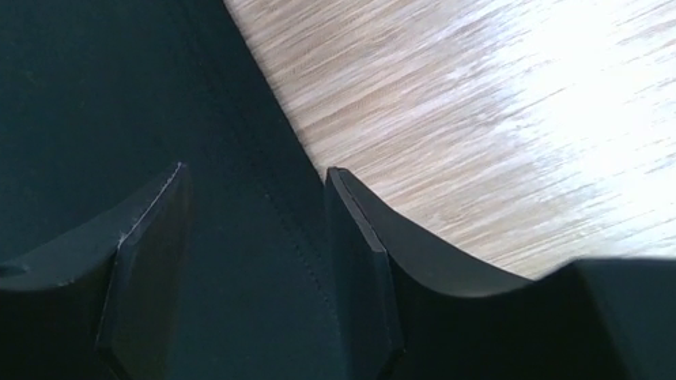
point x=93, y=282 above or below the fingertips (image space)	below
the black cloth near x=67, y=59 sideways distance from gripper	76 millimetres to the left
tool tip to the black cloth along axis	70 millimetres
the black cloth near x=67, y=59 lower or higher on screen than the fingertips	higher
